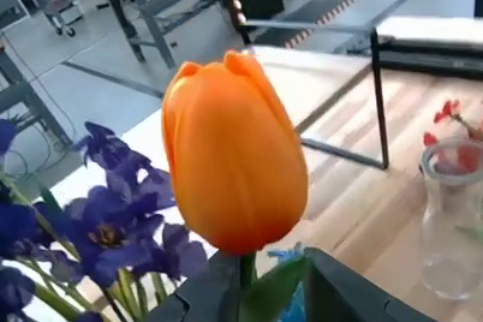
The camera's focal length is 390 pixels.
Operator: Which side edge of the image, left or right, would the empty vase reach first if pushed sideways along the shortest route out?
[A] left
[B] right
Robot: B
Operator: If this image were displayed normally, would the empty vase show up on the right or left half?
[A] left
[B] right
Robot: B
